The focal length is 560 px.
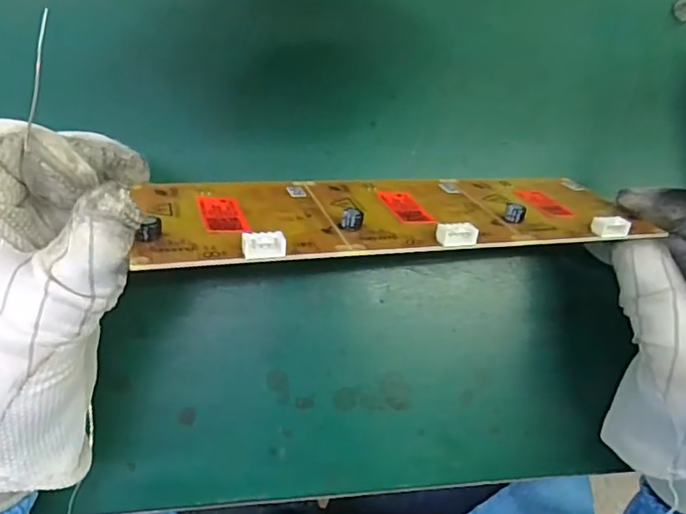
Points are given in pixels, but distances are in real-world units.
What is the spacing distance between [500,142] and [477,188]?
42mm

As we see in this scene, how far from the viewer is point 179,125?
0.273m

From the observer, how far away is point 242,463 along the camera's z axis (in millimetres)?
262

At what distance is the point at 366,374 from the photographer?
0.902ft

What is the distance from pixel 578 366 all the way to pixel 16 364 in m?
0.250

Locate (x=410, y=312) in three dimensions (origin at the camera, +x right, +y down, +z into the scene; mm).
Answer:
(34, 28, 278)

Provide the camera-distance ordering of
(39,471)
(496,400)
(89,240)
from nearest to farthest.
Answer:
(89,240)
(39,471)
(496,400)

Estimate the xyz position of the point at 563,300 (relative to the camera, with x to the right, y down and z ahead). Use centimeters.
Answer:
(11.3, 2.2, 28.7)

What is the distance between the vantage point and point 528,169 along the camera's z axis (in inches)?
11.21

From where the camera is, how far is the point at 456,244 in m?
0.200

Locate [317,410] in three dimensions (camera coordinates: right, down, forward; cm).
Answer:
(-1.2, 7.4, 26.8)

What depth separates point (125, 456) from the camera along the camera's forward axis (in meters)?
0.255

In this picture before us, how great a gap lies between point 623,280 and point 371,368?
0.121 metres

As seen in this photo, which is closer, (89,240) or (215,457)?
(89,240)

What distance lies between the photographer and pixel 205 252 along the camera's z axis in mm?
178

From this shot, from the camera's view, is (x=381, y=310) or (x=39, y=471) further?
(x=381, y=310)

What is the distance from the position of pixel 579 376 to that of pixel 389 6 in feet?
0.695

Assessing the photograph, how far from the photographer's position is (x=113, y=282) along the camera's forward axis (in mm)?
179

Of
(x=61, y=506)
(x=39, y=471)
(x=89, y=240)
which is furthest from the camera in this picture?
(x=61, y=506)

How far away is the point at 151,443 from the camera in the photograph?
10.19 inches

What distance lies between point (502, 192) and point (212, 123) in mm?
144

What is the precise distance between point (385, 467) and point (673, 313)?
14.6 cm

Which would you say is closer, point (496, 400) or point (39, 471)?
point (39, 471)
